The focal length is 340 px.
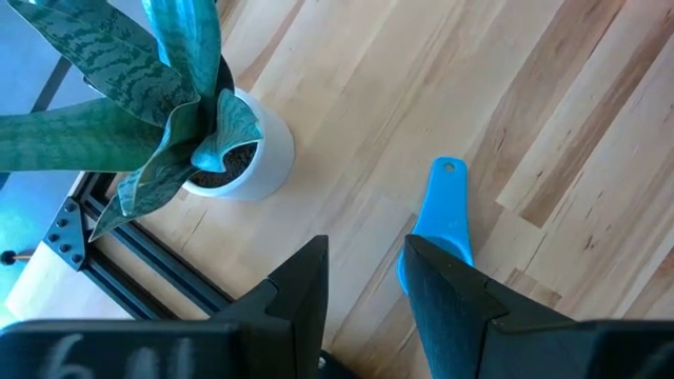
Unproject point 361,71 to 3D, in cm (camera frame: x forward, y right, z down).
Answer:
(34.0, 2.2, -12.1)

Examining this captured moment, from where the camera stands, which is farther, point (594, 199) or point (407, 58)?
point (407, 58)

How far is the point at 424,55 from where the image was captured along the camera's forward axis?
32.7cm

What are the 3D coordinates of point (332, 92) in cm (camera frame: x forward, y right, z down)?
(34.5, -0.7, -10.2)

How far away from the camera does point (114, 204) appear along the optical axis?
188 mm

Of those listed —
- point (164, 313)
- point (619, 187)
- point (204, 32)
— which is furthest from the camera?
point (164, 313)

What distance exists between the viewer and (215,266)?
0.360 meters

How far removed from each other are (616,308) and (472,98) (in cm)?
21.5

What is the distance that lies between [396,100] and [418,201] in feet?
0.328

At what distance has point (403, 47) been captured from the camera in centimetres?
33.2

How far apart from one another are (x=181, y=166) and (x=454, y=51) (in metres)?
0.262

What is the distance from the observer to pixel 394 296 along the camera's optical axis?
318 mm

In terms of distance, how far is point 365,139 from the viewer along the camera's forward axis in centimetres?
33.4

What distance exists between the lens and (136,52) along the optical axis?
0.203m

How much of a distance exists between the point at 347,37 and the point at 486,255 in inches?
9.85

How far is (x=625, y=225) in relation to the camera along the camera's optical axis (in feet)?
0.923

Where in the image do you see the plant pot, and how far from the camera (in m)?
(241, 158), 0.286 m

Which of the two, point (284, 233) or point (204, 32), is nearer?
point (204, 32)
